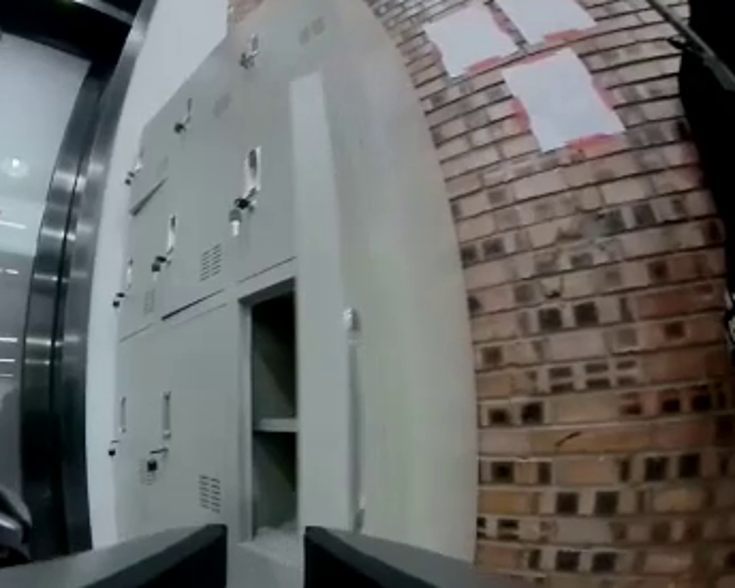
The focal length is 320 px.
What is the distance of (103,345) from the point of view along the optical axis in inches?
29.67

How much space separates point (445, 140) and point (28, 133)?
149.2cm

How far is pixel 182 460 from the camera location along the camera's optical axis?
51.5 centimetres

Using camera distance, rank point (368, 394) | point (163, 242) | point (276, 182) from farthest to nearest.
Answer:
point (163, 242)
point (276, 182)
point (368, 394)

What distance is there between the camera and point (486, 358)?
0.704m

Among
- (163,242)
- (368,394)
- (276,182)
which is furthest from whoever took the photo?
(163,242)

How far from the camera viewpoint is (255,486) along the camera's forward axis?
44.5cm

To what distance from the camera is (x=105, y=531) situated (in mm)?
552

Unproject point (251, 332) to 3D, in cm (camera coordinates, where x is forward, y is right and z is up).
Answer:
(53.0, -19.8, -6.1)

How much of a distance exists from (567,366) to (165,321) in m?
0.869

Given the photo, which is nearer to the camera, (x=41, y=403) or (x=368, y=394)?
(x=368, y=394)

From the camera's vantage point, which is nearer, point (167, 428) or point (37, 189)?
point (167, 428)

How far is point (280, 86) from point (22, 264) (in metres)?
0.999

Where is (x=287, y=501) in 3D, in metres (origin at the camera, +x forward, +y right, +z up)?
(0.491, -0.130, -0.372)

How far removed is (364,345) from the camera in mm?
422

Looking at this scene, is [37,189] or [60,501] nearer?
[60,501]

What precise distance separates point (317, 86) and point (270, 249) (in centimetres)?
30.5

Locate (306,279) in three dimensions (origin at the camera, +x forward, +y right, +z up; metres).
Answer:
(0.470, -0.086, 0.023)

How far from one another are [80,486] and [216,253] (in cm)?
78.6

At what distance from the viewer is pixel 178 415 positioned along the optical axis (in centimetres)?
55.1

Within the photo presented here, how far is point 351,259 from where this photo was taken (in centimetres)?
45.0

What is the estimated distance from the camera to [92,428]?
0.646 meters

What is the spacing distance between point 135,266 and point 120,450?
1.825 feet
